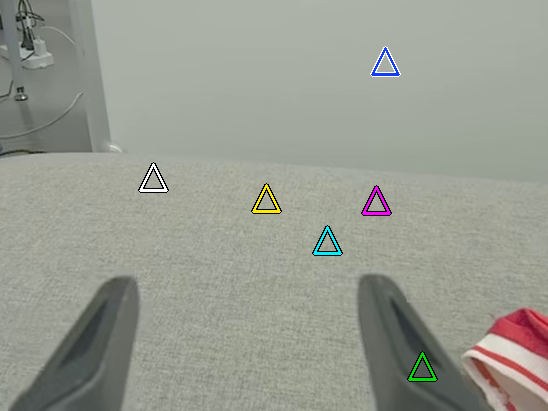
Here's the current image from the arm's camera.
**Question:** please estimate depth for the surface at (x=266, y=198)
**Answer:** ~14.6 inches

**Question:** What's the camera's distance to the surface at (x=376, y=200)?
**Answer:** ~14.7 inches

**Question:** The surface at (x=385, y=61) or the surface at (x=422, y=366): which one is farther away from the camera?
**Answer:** the surface at (x=385, y=61)

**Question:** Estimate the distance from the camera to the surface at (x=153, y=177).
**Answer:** ~16.0 inches

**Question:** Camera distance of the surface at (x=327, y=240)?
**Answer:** ~12.8 inches

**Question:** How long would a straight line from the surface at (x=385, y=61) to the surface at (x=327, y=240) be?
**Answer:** ~14.0 inches

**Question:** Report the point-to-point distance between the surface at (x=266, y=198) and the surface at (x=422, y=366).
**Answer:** ~11.5 inches

